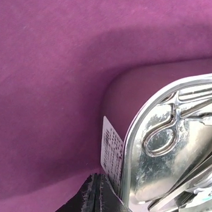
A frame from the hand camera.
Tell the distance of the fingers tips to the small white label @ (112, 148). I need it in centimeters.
3.2 centimeters

